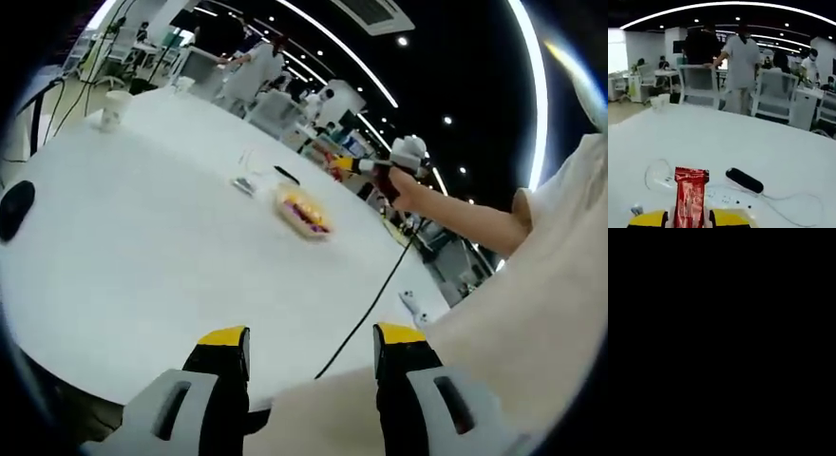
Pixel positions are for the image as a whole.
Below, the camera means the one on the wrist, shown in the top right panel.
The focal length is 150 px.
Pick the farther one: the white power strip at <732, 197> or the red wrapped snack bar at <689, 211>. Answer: the white power strip
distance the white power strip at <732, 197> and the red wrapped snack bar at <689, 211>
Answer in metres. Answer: 0.262 m
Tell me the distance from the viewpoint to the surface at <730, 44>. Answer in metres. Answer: 1.585 m
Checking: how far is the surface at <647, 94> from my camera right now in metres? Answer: 3.605 m
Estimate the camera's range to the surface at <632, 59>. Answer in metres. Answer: 4.612 m
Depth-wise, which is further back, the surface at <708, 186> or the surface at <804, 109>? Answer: the surface at <804, 109>
